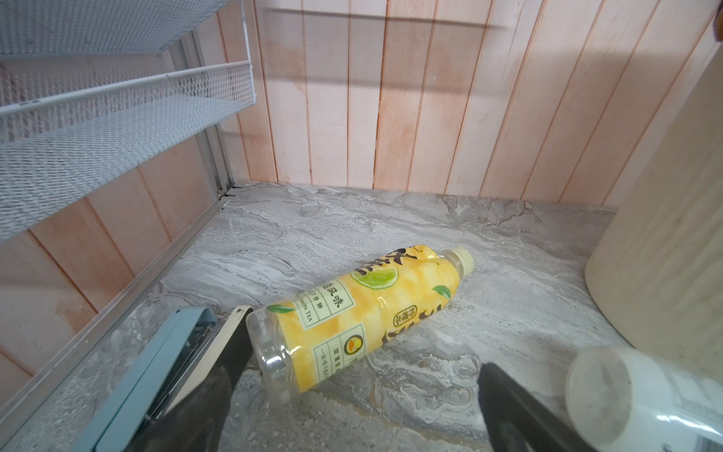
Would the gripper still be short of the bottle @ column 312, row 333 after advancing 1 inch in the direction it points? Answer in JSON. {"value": true}
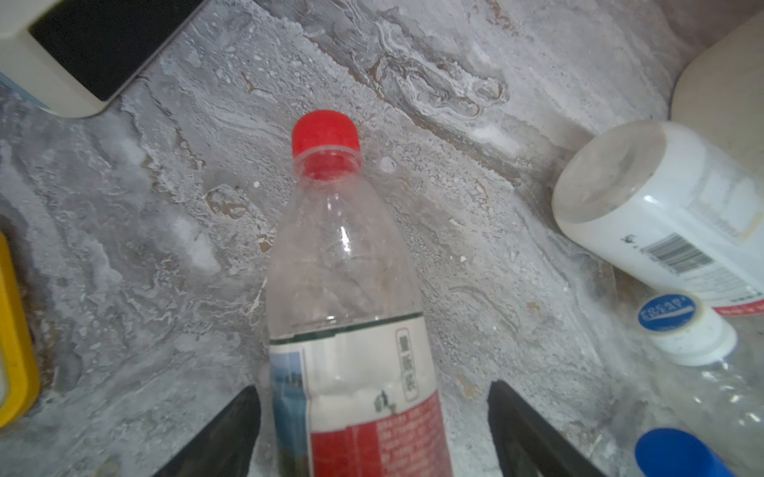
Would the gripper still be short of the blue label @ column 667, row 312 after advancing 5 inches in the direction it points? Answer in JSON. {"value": false}
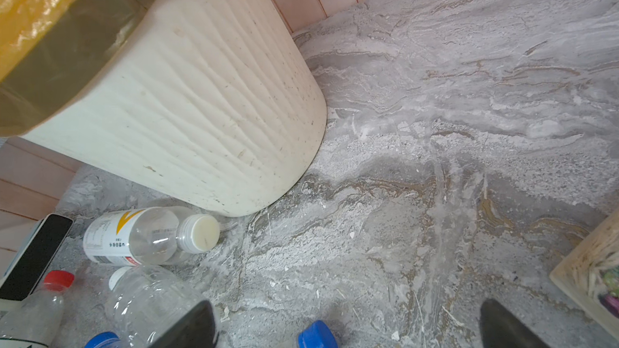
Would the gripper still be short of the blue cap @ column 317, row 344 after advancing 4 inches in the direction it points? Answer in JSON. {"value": false}
